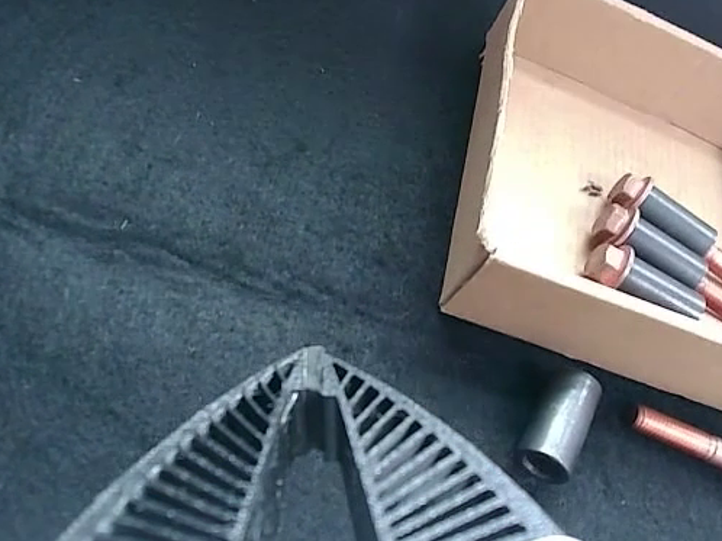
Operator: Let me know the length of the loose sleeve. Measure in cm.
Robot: 3.7
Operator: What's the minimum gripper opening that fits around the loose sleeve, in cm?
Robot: 1.7
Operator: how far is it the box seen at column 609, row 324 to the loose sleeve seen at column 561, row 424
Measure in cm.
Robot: 3.4
